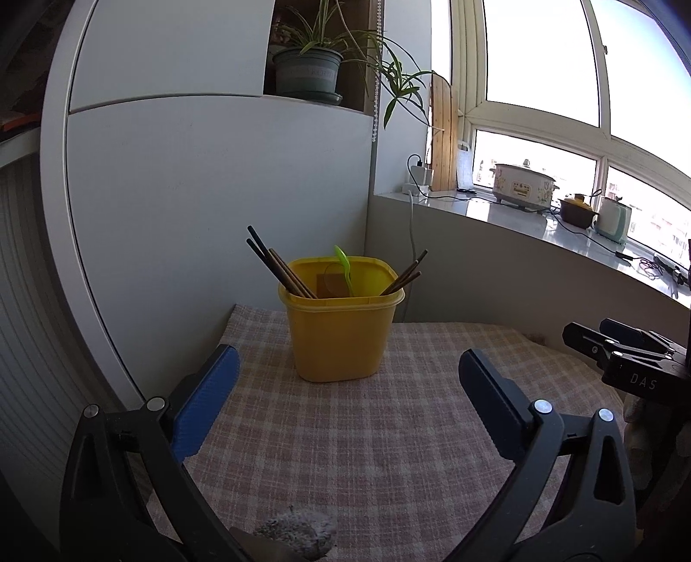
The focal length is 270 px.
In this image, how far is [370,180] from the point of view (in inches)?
25.13

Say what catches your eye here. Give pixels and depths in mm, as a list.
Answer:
- white cabinet (216, 182): 352 mm
- green plastic spoon (344, 266): 366 mm
- potted plant (309, 71): 406 mm
- yellow plastic tub (341, 329): 293 mm
- pink checked cloth (367, 432): 271 mm

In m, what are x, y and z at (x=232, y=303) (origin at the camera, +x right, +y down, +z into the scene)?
(-0.206, 0.054, 0.448)

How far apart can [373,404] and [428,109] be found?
2.827 feet

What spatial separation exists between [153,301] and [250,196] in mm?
232

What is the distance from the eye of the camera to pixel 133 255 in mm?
281

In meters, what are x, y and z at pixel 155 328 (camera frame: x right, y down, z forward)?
(-0.304, 0.088, 0.337)

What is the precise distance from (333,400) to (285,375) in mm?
79

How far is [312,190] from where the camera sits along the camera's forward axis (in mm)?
509

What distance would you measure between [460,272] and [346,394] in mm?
380

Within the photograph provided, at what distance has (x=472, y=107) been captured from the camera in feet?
3.213

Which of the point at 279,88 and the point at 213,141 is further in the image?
the point at 279,88

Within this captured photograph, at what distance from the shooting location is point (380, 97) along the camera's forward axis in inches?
21.32

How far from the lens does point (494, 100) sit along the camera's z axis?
0.911 m

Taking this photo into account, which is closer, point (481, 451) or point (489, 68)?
point (481, 451)

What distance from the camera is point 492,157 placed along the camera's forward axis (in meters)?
1.056

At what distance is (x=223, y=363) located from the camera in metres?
0.092

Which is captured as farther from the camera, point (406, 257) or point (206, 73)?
point (406, 257)
